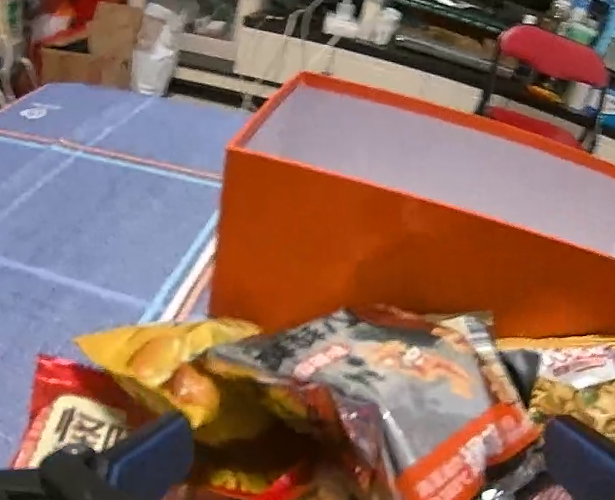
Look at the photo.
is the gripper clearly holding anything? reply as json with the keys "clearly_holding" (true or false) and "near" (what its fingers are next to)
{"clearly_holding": false, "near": "snack packets"}
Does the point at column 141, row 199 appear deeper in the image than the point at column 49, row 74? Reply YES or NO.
NO
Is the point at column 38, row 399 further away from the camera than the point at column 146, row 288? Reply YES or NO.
NO
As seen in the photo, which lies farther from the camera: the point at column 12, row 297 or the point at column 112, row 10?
the point at column 112, row 10
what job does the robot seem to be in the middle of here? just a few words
probably packing snacks into a box
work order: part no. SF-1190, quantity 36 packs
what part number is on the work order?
the part number is SF-1190.
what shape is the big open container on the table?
it's rectangular, with straight sides and an open top.
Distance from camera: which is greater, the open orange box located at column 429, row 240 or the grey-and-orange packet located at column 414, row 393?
the open orange box
